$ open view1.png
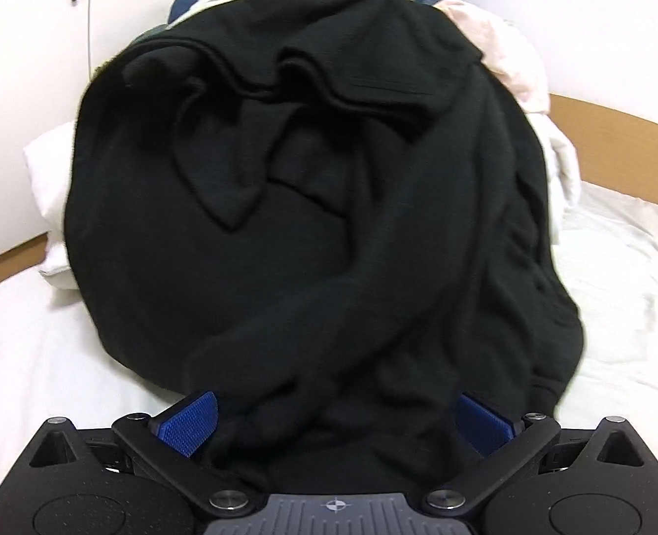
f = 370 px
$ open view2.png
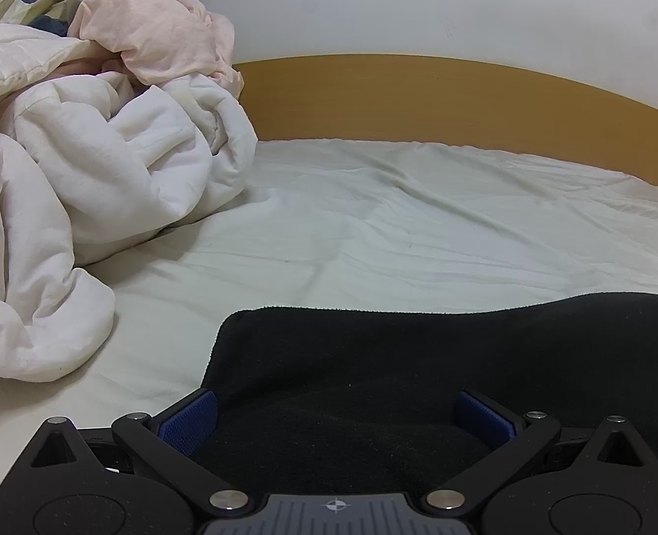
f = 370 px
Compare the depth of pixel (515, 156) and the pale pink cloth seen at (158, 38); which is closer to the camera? the pale pink cloth seen at (158, 38)
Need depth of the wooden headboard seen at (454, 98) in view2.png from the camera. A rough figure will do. 792 millimeters
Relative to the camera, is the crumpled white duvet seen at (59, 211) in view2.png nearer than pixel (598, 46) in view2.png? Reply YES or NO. YES
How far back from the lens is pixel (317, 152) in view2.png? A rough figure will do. 754 millimeters
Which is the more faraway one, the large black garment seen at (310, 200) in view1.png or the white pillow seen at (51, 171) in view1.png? the white pillow
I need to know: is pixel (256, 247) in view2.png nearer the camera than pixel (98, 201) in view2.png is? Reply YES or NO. NO
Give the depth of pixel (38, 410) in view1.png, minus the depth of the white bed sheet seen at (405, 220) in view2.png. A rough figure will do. -172 millimeters
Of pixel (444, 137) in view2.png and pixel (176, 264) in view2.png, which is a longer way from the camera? pixel (444, 137) in view2.png
